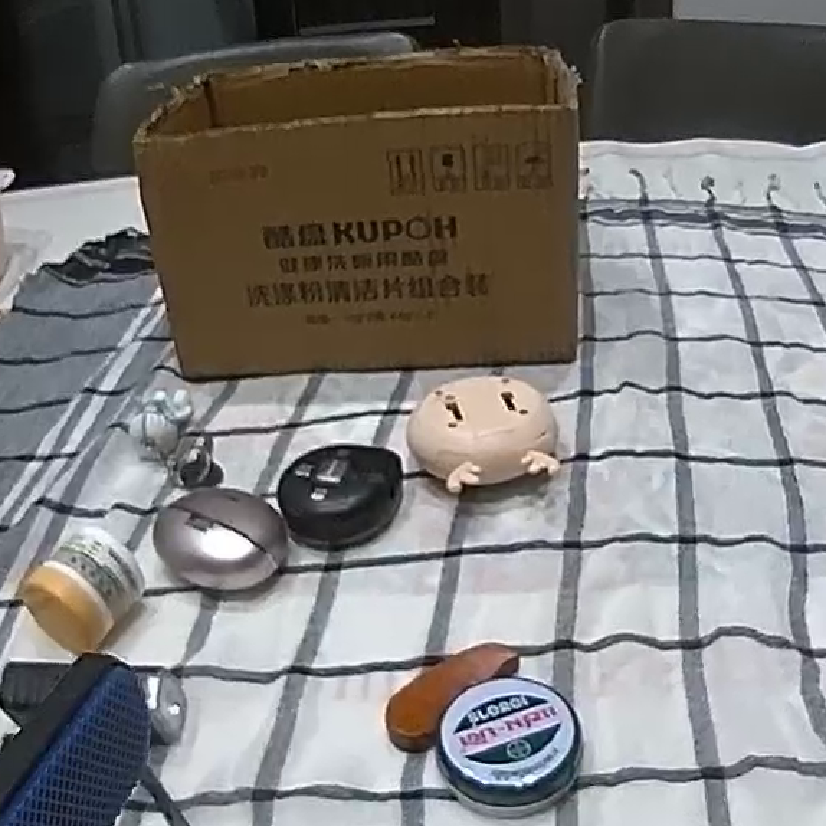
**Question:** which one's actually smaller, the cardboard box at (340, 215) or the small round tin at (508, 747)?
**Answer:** The small round tin

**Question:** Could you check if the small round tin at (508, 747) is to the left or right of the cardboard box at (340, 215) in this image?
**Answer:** Right

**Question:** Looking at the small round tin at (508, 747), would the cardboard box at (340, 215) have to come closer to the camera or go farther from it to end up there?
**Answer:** Closer

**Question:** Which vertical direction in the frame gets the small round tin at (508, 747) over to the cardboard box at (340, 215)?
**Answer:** Up

